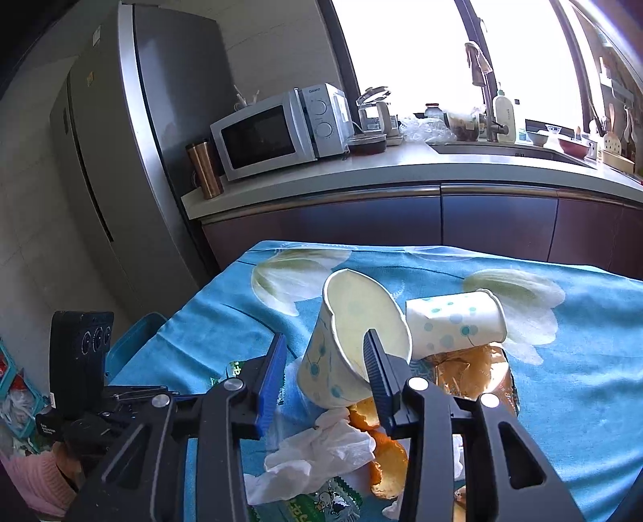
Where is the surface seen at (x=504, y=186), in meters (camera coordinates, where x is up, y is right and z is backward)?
(0.210, 0.412, -0.420)

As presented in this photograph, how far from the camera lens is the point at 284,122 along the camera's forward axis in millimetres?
632

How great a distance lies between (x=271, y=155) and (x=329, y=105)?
25.0cm

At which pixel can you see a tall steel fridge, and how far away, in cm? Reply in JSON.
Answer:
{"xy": [133, 153], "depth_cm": 51.0}

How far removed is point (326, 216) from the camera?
0.60 m

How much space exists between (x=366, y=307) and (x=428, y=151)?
0.65 meters

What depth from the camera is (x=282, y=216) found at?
0.64m

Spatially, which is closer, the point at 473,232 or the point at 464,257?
the point at 464,257

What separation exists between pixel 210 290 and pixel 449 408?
0.39 m

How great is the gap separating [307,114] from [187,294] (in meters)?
0.75

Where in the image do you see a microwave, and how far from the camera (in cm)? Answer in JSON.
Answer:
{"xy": [277, 133], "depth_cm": 66.5}

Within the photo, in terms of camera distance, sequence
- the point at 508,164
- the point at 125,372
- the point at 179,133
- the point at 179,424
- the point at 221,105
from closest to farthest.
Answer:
1. the point at 179,424
2. the point at 125,372
3. the point at 508,164
4. the point at 179,133
5. the point at 221,105

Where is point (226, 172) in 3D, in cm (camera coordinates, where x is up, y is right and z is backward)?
(39.2, -35.8, -80.3)

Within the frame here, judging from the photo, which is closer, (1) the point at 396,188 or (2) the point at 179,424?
(2) the point at 179,424

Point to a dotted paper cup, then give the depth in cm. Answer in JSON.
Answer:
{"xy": [354, 341], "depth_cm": 14.9}

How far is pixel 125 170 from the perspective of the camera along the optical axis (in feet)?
1.81

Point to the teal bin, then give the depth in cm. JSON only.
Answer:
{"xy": [137, 341], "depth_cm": 45.3}

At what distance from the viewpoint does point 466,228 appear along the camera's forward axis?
1.664ft

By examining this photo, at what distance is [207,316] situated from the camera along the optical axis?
32.5cm

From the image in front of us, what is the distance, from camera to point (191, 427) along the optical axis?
0.06m

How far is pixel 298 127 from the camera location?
2.026 feet

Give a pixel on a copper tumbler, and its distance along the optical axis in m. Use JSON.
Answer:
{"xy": [205, 169], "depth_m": 0.656}
